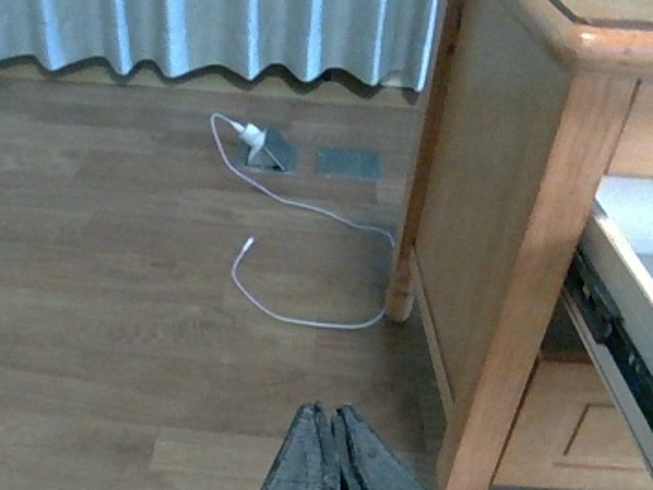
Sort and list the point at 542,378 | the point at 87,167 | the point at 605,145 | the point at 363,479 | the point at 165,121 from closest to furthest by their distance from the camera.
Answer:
the point at 363,479 → the point at 605,145 → the point at 542,378 → the point at 87,167 → the point at 165,121

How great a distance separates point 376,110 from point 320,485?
1.622 m

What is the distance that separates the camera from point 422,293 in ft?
2.838

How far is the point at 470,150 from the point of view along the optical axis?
2.185ft

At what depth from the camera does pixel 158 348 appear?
3.052 ft

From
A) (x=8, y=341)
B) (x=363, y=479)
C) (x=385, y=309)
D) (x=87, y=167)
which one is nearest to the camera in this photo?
(x=363, y=479)

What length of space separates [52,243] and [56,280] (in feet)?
0.317

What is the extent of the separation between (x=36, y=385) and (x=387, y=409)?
424 mm

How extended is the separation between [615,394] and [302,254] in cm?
72.6

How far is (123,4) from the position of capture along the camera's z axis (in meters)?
1.550

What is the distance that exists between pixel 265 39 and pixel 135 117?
1.139 feet

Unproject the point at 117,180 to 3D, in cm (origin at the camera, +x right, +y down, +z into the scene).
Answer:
(-37.1, -11.5, 128.7)

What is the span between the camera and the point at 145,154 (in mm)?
1380

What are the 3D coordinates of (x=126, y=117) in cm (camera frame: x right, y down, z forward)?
(-41.3, -26.3, 150.7)

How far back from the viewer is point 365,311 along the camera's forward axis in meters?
1.043

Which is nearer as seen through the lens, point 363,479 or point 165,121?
point 363,479

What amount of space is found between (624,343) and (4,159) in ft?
3.836

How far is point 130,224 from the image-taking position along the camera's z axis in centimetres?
116.8

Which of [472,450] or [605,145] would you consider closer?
[605,145]

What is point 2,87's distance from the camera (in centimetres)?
157.8

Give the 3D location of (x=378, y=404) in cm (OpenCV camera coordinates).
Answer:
(6.1, 19.2, 89.0)

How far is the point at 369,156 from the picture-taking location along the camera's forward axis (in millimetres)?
1467

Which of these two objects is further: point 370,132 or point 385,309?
point 370,132
